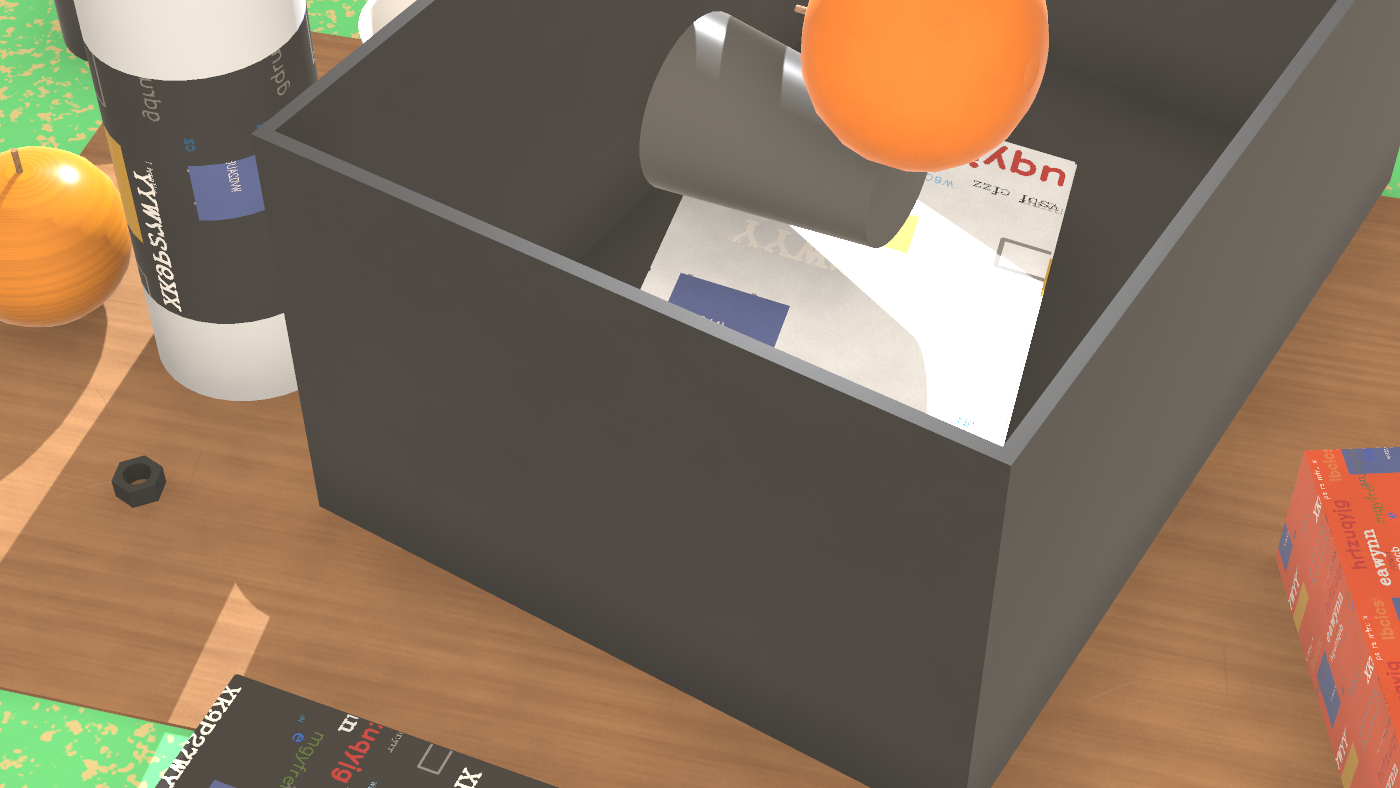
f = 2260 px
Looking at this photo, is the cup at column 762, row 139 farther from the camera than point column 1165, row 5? no
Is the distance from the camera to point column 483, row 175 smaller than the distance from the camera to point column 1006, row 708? no
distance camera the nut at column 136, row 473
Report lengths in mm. 821
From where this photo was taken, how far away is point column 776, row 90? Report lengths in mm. 788
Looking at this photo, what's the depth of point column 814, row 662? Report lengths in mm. 701
